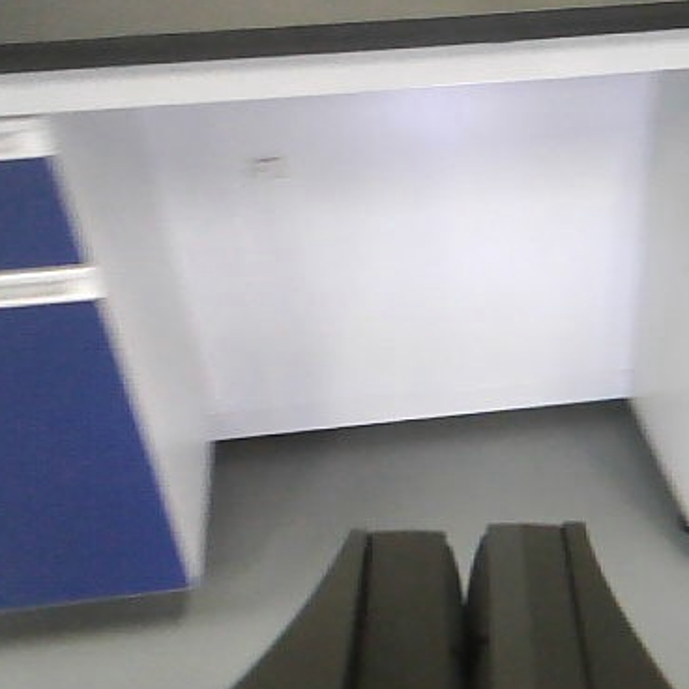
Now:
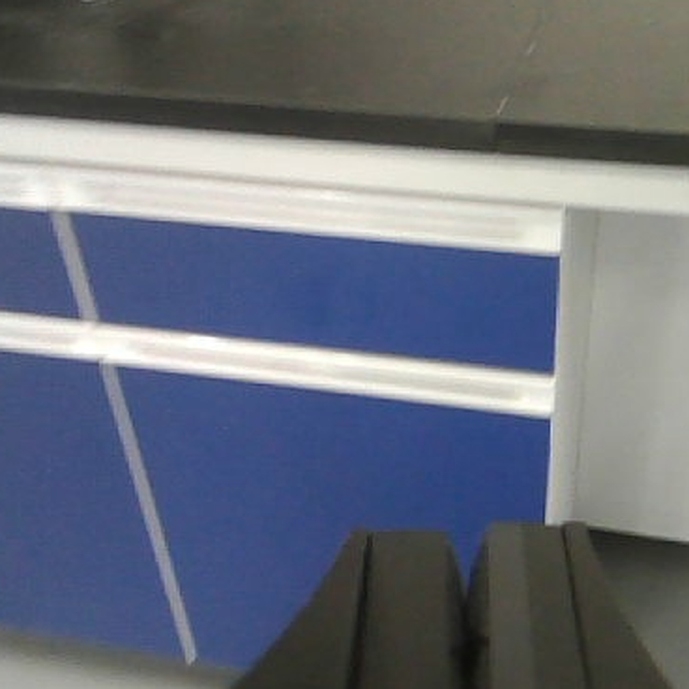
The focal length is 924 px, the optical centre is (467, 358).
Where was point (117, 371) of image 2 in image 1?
out of view
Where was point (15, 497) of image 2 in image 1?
out of view
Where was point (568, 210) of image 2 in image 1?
[52, 117]
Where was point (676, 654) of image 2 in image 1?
[315, 519]
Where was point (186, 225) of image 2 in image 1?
out of view
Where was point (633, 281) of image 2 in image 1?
[198, 207]
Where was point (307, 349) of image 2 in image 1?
out of view
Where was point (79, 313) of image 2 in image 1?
out of view
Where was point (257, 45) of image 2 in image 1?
out of view
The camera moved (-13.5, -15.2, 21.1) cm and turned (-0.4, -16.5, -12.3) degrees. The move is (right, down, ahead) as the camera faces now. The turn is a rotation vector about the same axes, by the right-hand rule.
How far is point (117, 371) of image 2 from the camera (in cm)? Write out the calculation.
Same point in image 1: out of view, so can't triangulate
Depth ≈ 82.3 cm
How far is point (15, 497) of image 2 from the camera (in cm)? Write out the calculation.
Same point in image 1: out of view, so can't triangulate
Depth ≈ 96.1 cm
